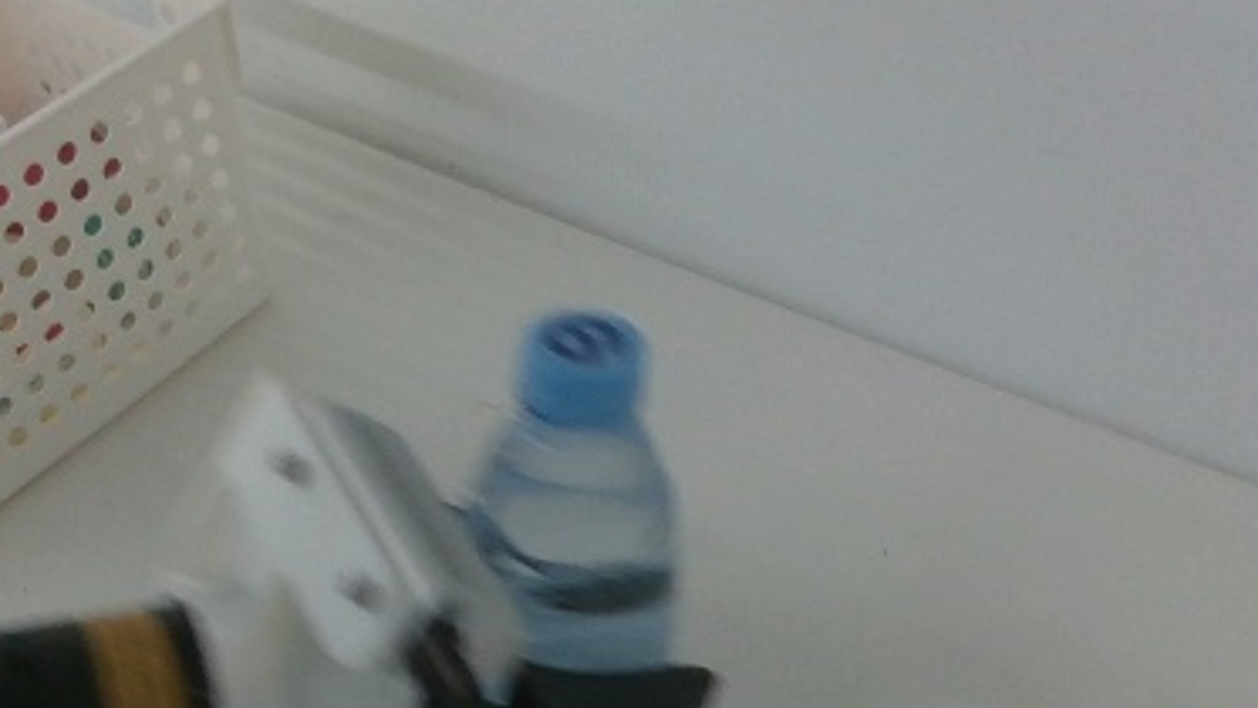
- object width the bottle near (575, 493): 5.1 cm.
